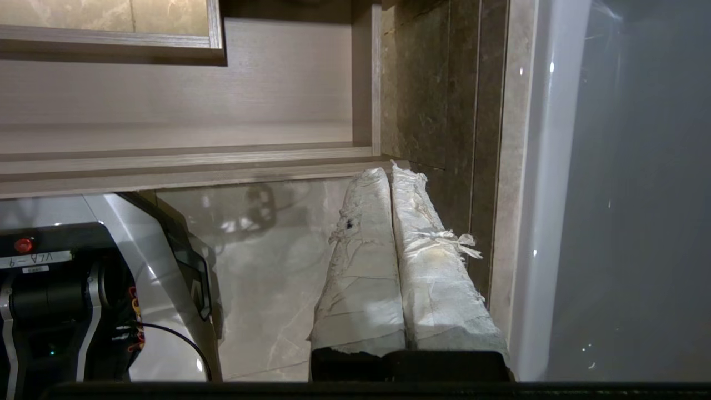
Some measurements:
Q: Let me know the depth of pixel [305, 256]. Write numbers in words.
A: one hundred nine centimetres
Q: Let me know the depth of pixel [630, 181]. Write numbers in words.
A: forty-nine centimetres
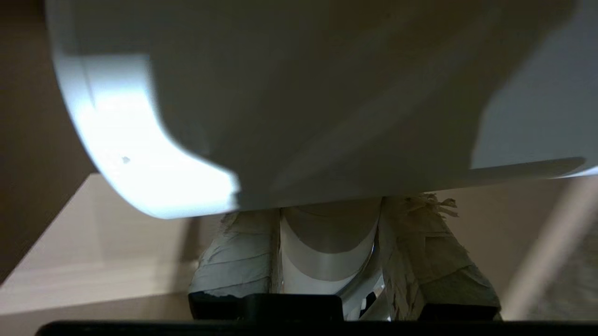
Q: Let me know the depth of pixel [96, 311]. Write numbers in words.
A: twenty-eight centimetres
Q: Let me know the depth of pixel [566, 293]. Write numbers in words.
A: twenty-six centimetres
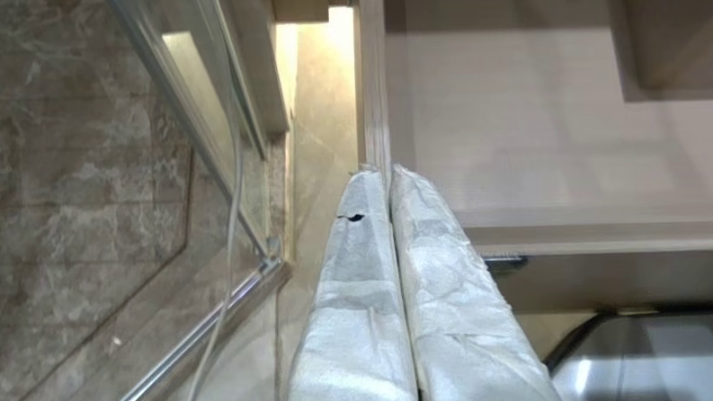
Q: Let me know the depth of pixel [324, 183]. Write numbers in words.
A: eighty-one centimetres
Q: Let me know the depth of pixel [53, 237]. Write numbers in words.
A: seventy-three centimetres
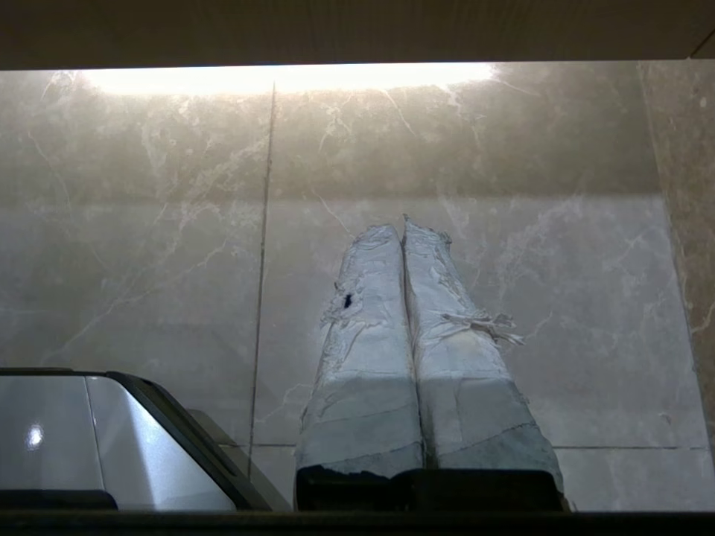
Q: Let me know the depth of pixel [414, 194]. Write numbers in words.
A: seventy centimetres
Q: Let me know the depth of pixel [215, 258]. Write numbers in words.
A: sixty-eight centimetres
